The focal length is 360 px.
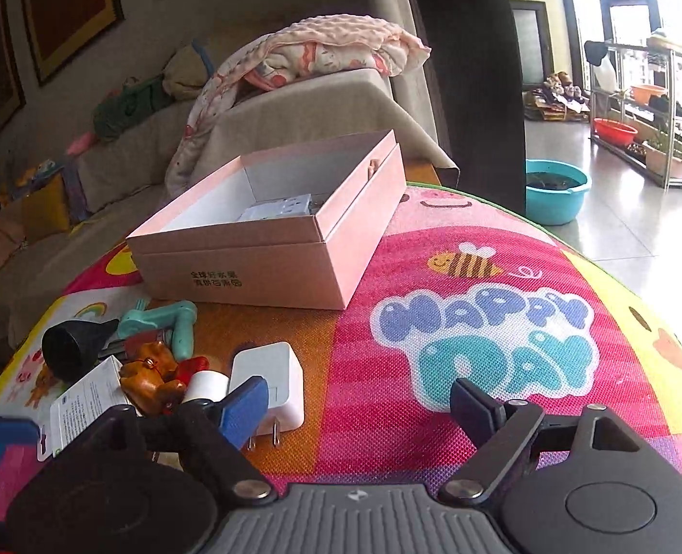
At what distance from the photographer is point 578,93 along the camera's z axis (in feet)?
7.79

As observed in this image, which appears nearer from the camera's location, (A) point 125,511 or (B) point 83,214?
(A) point 125,511

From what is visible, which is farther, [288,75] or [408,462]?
[288,75]

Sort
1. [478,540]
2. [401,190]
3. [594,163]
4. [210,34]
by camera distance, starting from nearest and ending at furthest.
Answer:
[478,540]
[401,190]
[210,34]
[594,163]

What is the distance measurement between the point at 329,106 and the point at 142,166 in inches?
41.38

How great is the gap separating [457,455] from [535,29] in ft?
12.24

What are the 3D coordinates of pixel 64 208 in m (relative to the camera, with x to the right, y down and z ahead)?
(-1.244, -0.326, 1.247)

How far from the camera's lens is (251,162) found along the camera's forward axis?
40.8 cm

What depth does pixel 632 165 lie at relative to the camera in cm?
155.2

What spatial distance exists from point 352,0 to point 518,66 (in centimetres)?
54.1

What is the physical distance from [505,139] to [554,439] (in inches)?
40.88

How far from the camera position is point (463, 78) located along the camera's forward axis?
810 mm

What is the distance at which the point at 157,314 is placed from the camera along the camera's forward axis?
245 mm

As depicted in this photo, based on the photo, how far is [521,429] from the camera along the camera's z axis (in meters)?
0.07

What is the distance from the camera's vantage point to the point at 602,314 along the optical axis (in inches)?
7.33

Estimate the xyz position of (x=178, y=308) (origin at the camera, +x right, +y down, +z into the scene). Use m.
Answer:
(-0.122, 0.022, 0.250)

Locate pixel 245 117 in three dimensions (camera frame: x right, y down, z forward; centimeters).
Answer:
(-14.0, -23.2, 47.6)

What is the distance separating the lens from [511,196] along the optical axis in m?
1.02

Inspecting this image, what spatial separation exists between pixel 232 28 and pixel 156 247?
1.09m

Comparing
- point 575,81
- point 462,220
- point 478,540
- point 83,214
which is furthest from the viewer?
point 575,81

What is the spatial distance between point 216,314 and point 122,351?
0.08 m

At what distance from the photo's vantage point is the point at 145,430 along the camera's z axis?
8.2 centimetres

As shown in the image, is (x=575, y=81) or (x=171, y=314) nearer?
(x=171, y=314)
